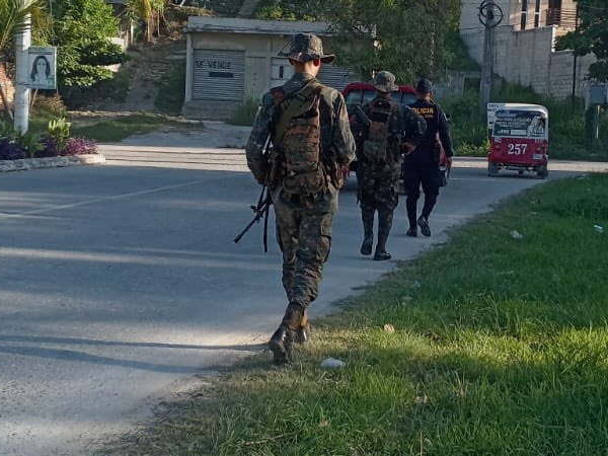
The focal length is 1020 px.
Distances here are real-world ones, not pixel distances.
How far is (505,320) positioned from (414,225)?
5431 millimetres

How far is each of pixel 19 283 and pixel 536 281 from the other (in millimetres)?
4223

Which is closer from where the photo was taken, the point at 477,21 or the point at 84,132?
the point at 84,132

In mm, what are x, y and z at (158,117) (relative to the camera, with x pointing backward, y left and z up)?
(-41859, 5865, 4495)

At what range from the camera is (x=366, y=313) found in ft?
24.1

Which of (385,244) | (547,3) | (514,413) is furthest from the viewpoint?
(547,3)

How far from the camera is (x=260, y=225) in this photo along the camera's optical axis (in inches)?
509

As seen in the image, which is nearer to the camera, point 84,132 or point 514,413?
point 514,413

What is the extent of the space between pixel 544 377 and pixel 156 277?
4.52m

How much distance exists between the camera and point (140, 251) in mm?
10249

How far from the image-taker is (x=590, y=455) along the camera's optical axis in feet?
13.5

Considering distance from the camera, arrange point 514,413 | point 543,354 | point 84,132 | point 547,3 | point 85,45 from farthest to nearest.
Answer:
point 547,3 → point 85,45 → point 84,132 → point 543,354 → point 514,413

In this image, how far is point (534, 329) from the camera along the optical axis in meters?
6.59

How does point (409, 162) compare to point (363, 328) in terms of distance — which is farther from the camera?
point (409, 162)

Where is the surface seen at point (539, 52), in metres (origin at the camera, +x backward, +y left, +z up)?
(-44.67, -10.42, 7.78)

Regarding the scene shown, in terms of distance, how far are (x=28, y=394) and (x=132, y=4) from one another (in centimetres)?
3895

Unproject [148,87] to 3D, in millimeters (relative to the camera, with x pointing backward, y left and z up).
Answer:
(-46436, 6957, 6302)

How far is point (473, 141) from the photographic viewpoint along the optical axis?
35.4 meters

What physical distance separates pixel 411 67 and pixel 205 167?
49.3 ft

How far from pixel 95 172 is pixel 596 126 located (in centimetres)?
2233

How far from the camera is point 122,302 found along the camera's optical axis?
7913mm

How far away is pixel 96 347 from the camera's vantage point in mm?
6570

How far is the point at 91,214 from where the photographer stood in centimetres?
1302
